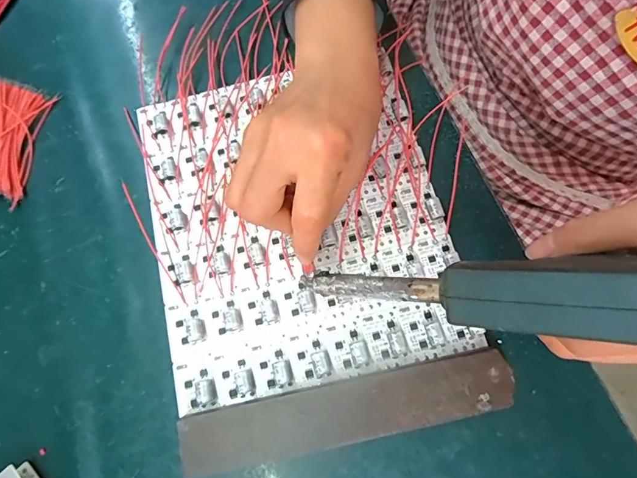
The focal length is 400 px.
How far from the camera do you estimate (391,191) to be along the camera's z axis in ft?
0.94

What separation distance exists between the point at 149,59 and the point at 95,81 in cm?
5.2

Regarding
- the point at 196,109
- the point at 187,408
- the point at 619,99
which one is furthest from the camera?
the point at 196,109

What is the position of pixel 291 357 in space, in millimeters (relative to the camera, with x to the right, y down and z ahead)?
(-18, 78, 262)

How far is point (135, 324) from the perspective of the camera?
275 mm

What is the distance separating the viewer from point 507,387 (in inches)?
9.31

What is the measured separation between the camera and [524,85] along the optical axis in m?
0.27

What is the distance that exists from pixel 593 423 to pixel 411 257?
0.483 feet

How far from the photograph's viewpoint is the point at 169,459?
0.25m

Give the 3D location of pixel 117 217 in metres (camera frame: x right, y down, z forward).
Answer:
(-0.150, -0.016, 0.296)

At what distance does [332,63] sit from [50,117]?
0.24 meters

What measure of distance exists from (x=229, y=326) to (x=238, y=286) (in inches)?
1.15

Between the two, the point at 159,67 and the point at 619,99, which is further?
the point at 159,67

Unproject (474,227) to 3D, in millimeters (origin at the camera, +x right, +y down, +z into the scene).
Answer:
(109, -8, 279)

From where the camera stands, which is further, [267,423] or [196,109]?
[196,109]

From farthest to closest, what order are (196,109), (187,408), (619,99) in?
(196,109) → (187,408) → (619,99)

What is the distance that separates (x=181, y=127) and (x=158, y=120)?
1.7 centimetres

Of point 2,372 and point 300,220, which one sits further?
point 2,372

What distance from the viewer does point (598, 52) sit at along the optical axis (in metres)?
0.20

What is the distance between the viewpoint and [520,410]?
0.821ft

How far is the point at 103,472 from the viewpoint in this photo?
25.0 centimetres

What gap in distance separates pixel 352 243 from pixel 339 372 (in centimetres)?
8.7

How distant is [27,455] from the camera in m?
0.25
